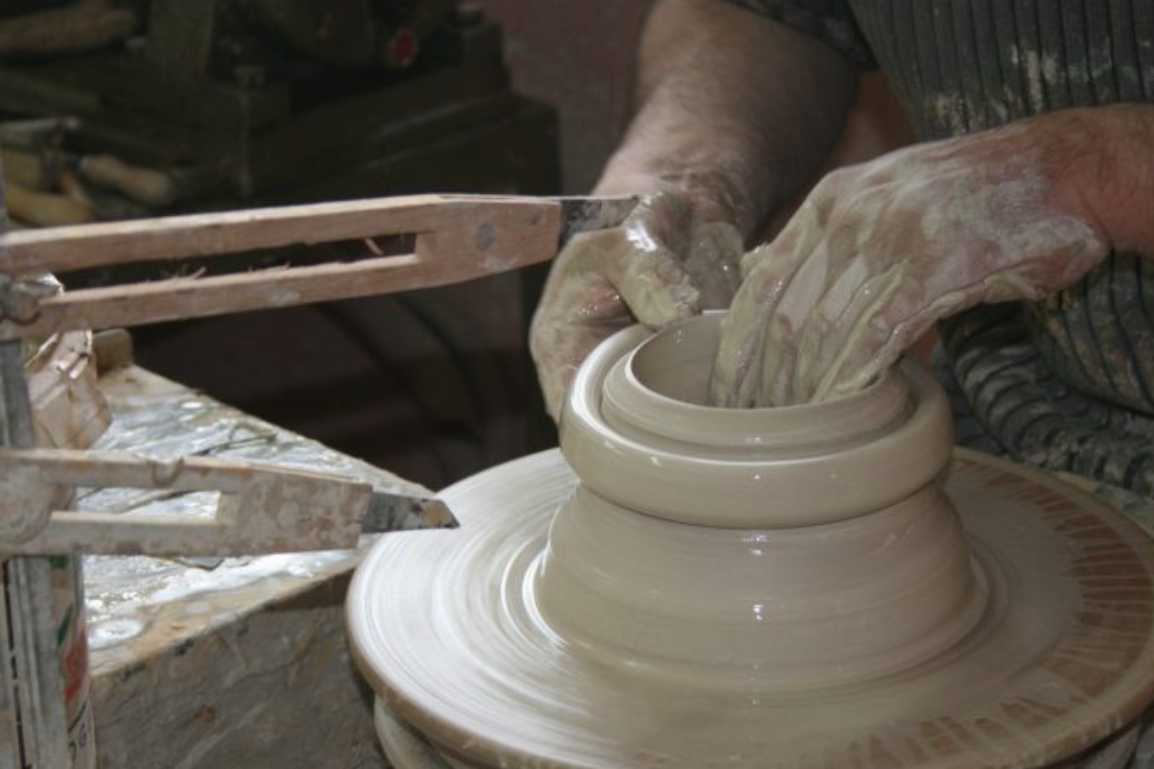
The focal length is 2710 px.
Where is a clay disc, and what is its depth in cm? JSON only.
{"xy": [781, 741], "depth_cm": 106.6}
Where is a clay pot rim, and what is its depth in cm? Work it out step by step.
Pixel: (752, 472)
Endpoints: (560, 445), (945, 465)
Size in pixels = sqrt((945 - 560)**2 + (465 - 445)**2) = 386 px
Physical size ~ 15.7 cm
Depth = focal length * physical size / size in pixels = 2710 * 15.7 / 386 = 110.2 cm
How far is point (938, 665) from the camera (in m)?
1.120
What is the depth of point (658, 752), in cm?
106.0
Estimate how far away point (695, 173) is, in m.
1.459
